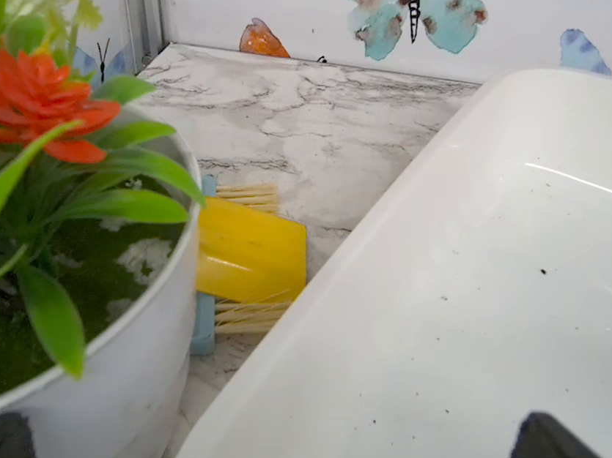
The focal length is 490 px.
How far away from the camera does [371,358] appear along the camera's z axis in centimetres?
23.8

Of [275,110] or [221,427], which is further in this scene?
[275,110]

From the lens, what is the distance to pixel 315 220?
30.6cm

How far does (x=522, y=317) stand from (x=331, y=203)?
12.1 cm

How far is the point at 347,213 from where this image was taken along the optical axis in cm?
31.4

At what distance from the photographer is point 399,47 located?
488 millimetres

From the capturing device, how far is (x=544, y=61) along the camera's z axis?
471 millimetres

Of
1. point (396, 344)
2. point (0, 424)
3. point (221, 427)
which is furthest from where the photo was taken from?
point (396, 344)

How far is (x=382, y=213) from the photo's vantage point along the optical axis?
0.221 m

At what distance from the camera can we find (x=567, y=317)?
0.266m

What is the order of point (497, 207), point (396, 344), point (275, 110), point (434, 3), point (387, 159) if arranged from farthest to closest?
point (434, 3) > point (275, 110) > point (387, 159) > point (497, 207) > point (396, 344)

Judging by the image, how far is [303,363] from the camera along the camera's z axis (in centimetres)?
19.4

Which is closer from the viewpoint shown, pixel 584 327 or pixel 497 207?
pixel 584 327

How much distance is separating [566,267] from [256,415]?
20.3cm

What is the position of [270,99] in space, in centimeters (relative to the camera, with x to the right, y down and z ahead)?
(-3.1, -10.7, 41.6)

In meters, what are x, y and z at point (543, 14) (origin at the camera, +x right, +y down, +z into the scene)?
(0.215, -0.185, 0.447)

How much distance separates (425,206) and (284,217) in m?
0.087

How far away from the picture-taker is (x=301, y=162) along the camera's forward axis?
0.351 metres

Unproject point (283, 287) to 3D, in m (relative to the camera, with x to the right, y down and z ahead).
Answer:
(-0.013, 0.026, 0.258)

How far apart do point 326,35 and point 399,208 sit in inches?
12.52

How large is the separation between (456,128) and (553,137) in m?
0.085

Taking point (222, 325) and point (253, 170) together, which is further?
point (253, 170)

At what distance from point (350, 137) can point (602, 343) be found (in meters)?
0.198
